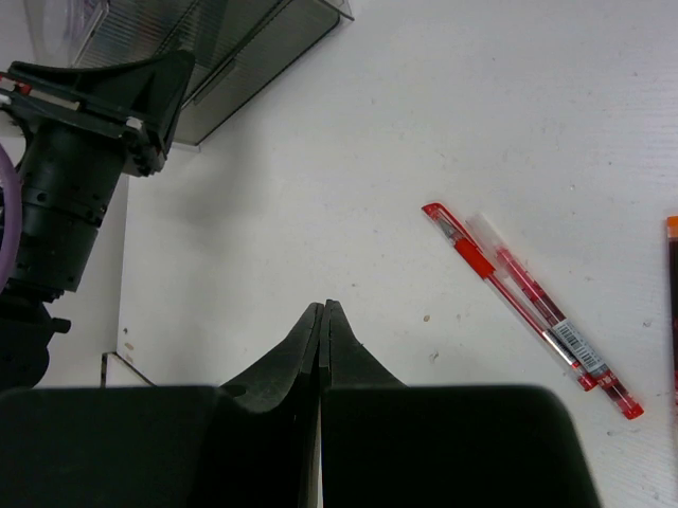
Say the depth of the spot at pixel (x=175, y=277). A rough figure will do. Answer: About 54 cm from the camera.
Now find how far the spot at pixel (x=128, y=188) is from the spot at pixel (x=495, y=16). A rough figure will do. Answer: Estimated: 56 cm.
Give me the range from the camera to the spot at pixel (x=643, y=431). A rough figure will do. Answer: Its depth is about 21 cm.
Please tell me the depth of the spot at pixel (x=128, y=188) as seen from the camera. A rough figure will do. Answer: Around 63 cm.
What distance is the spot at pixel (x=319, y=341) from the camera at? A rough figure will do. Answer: I'd estimate 10 cm.
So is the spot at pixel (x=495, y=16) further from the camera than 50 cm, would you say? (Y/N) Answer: N
